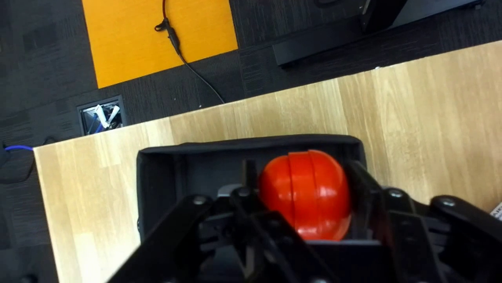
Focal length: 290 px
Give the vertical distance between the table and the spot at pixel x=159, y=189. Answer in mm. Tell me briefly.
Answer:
Its height is 47 mm.
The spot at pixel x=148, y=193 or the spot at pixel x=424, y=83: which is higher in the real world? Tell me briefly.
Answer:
It's the spot at pixel x=148, y=193.
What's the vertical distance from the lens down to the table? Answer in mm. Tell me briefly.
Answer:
It's 256 mm up.
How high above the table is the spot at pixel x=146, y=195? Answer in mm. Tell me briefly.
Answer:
It's 65 mm up.
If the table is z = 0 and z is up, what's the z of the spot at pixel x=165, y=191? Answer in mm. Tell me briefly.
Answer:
It's 37 mm up.
